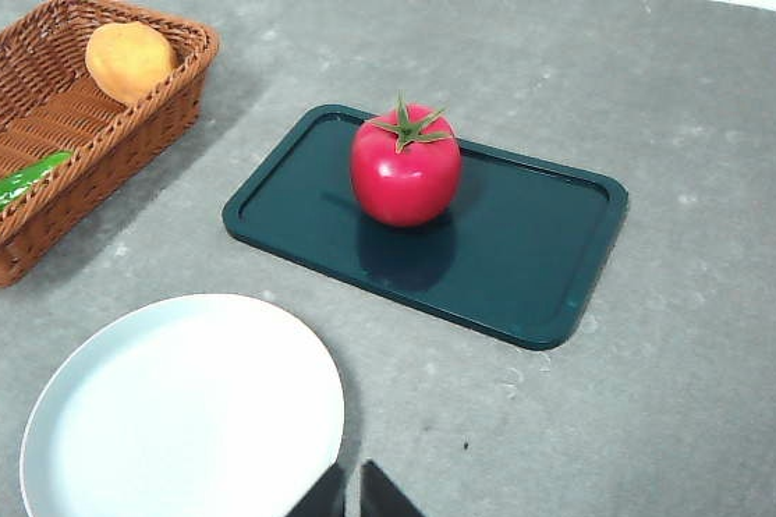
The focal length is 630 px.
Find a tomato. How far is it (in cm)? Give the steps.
Location: (404, 159)
Edges: (405, 105), (405, 226)
Apparent size = 226 - 105 = 121 px
Physical size ≈ 8.2 cm
Depth = focal length · physical size / apparent size = 630 · 8.2 / 121 = 42.7 cm
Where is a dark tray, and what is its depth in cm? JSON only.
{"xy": [507, 264], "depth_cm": 43.0}
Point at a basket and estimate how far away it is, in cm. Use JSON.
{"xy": [21, 101], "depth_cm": 55.8}
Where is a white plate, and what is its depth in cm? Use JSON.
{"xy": [188, 424], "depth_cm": 37.6}
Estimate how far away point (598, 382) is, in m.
0.378
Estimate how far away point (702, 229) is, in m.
0.440
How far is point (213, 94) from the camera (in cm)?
57.7
